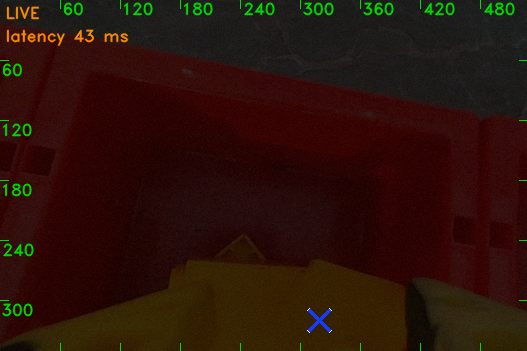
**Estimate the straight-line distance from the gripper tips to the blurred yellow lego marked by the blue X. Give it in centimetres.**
0.9 centimeters

